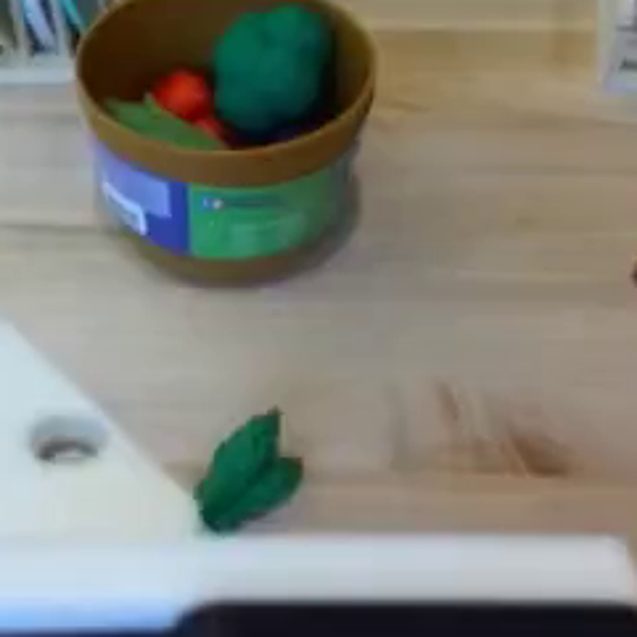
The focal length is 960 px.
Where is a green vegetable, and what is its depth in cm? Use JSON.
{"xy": [247, 471], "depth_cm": 37.5}
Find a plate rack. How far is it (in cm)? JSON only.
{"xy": [1, 70], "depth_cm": 59.0}
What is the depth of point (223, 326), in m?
0.456
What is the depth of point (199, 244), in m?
0.443
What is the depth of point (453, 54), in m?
0.601
